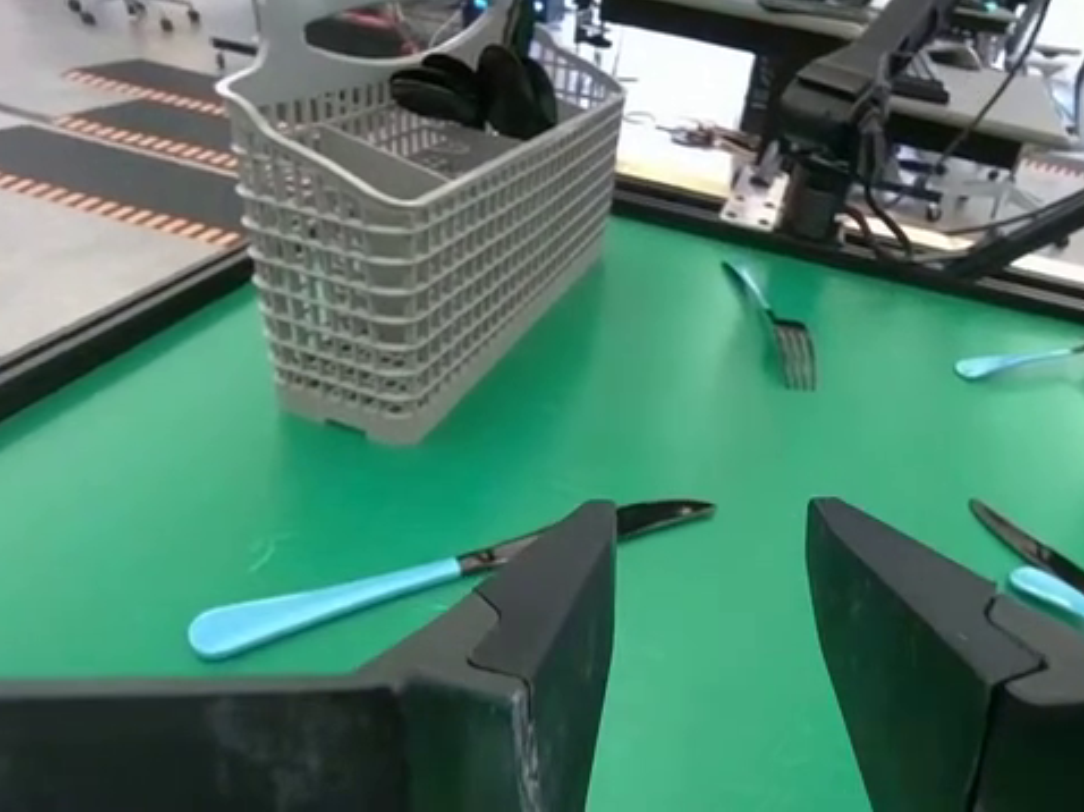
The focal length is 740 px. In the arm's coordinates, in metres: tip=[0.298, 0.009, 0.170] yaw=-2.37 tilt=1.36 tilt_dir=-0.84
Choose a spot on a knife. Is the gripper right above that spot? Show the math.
Knife: pixel (443, 572)
Going straight down, the gripper lands: below the picture
Offset right in the picture ≈ -0.076 m
Offset up in the picture ≈ 0.151 m
Picture right, in the arm's axes = (cos(yaw), sin(yaw)) = (cos(-2.37), sin(-2.37)) = (-0.717, -0.697)
Picture up, in the arm's axes = (-sin(yaw), cos(yaw)) = (0.697, -0.717)
Move = offset right × picture right + offset up × picture up = -0.076 × (-0.717, -0.697) + 0.151 × (0.697, -0.717) = (0.160, -0.055) m
New position = tip + move = (0.298, 0.009) + (0.160, -0.055) = (0.458, -0.046) m
Distance to move = √(0.160² + (-0.055)²) = 0.169 m
Lined up (within 0.02 m)? 0.169 ≥ 0.02, so no
